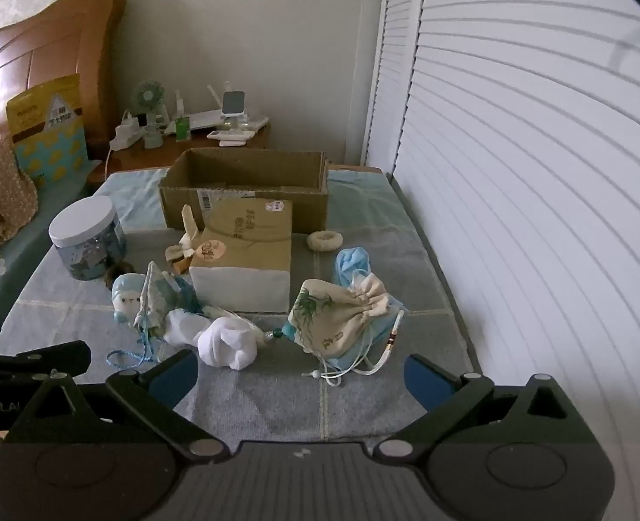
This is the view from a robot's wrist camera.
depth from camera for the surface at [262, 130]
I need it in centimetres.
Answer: roughly 92.3 cm
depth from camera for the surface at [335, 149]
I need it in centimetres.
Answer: roughly 110.3 cm
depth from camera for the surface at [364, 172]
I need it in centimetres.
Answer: roughly 59.0 cm
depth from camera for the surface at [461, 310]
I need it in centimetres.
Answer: roughly 34.5 cm
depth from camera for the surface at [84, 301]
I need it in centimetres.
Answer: roughly 30.3 cm
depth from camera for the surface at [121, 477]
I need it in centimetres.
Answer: roughly 3.7 cm
